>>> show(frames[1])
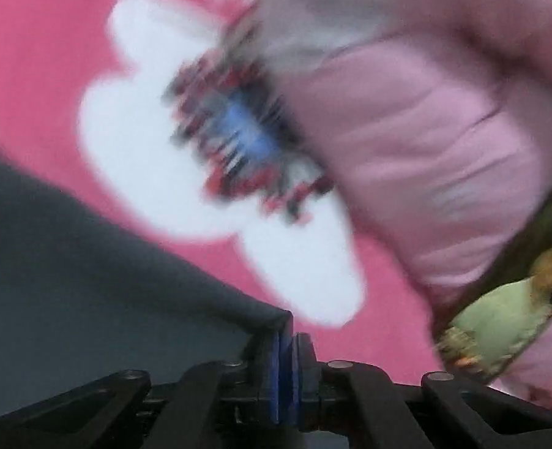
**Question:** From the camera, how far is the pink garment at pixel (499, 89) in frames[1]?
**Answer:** 9.9 in.

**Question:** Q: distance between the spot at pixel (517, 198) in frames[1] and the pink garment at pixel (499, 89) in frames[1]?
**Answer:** 2.8 in.

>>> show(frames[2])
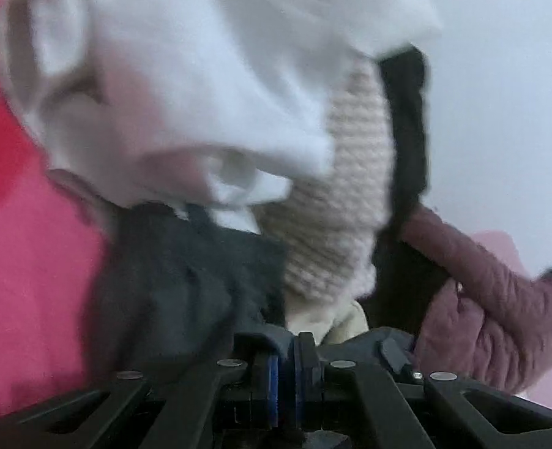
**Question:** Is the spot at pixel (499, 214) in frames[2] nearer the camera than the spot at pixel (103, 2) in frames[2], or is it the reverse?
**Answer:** The spot at pixel (103, 2) in frames[2].

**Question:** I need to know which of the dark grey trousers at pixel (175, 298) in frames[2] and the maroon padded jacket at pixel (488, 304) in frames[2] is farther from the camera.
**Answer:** The maroon padded jacket.

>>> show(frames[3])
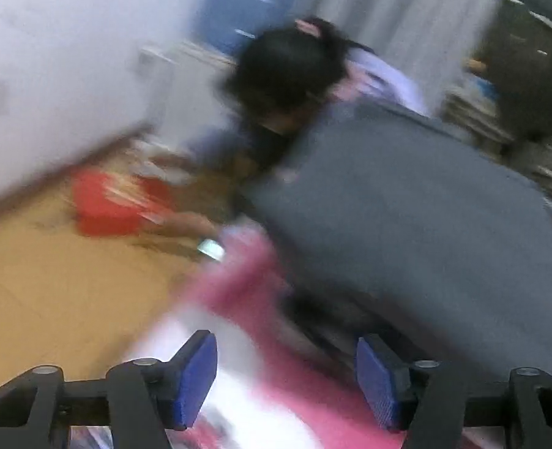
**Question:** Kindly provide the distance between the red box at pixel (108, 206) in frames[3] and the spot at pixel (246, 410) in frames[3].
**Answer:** 32.4 in.

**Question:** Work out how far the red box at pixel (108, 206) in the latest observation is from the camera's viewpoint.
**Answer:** 39.8 in.

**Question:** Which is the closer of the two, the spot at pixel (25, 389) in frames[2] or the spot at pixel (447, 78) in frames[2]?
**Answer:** The spot at pixel (25, 389) in frames[2].

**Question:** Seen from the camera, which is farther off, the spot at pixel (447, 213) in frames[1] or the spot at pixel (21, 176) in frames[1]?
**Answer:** The spot at pixel (447, 213) in frames[1].

